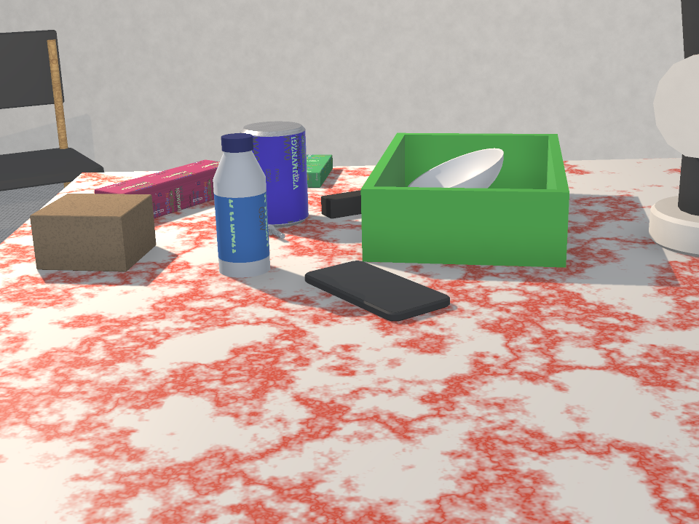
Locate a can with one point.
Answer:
[282, 169]

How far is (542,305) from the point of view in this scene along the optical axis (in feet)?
2.759

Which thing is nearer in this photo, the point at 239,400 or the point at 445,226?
the point at 239,400

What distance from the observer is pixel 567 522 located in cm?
52.5

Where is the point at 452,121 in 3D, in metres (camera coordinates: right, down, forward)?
(0.451, -0.614, 4.225)

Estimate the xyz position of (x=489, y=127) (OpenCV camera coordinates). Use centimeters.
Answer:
(60.9, -58.3, 419.1)

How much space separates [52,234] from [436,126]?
341.2 cm

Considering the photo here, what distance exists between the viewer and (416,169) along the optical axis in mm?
1227

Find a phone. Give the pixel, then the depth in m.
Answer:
[377, 290], 0.862 m

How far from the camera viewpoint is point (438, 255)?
95.5 centimetres

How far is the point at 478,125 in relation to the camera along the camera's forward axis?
13.784ft

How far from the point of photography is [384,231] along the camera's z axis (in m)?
0.956

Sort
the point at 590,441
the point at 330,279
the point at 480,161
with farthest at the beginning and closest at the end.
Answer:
the point at 480,161 > the point at 330,279 > the point at 590,441

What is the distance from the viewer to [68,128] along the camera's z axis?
4.728m

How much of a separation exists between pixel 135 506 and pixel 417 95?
12.482ft

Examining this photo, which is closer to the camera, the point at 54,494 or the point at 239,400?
the point at 54,494

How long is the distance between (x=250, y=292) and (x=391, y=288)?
132 millimetres

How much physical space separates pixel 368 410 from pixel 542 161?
628 mm

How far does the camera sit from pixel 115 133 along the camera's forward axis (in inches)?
183.85
